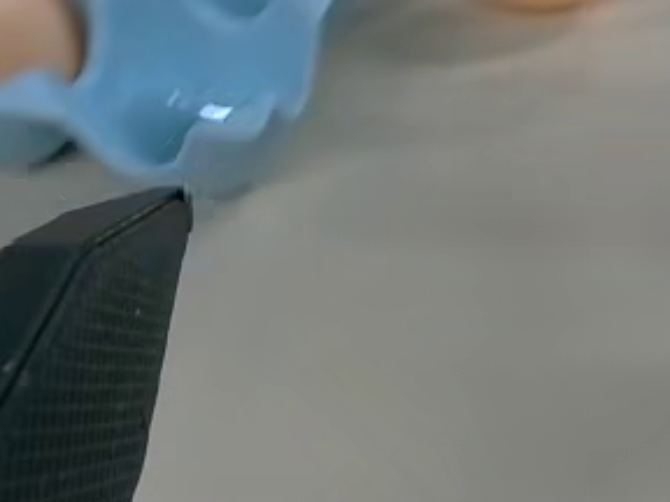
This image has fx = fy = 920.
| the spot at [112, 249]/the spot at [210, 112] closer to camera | the spot at [112, 249] |
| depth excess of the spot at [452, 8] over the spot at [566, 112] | 1.6in |
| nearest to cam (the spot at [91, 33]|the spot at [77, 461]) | the spot at [77, 461] |
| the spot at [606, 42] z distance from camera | 8.6in |
